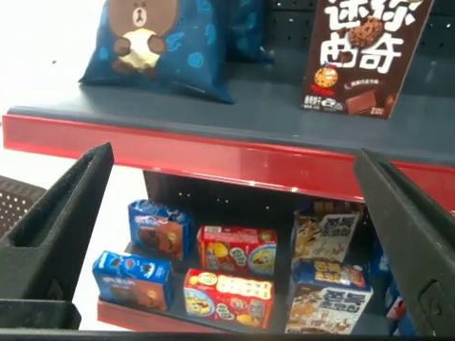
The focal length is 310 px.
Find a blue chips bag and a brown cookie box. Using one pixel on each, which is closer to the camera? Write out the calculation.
Blue chips bag: at (156, 43), depth ≈ 33.3 cm
Brown cookie box: at (363, 52), depth ≈ 28.9 cm
Comparison: 28.9 < 33.3
Answer: brown cookie box
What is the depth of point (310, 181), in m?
0.292
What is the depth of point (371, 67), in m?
0.294
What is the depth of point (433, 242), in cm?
8.0
